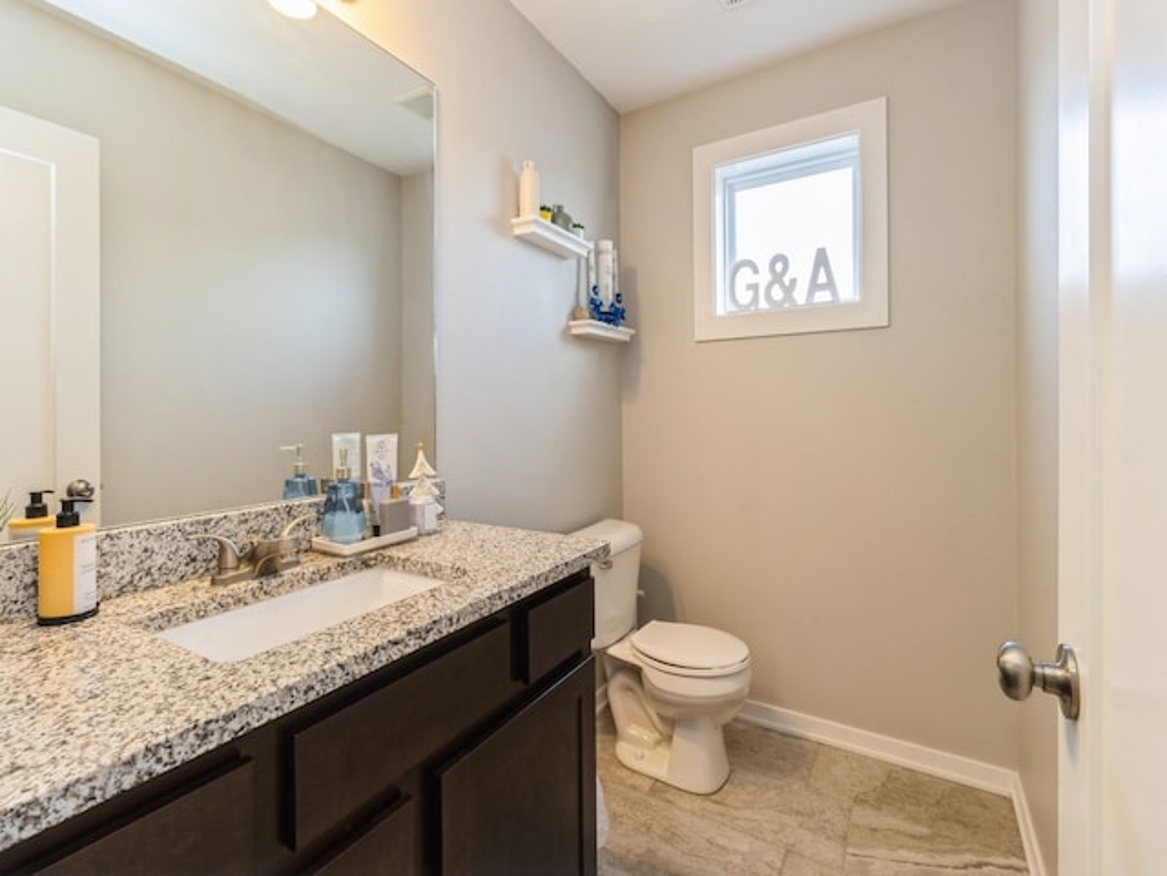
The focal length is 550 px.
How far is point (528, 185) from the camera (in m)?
1.809
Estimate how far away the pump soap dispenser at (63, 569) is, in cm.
81.9
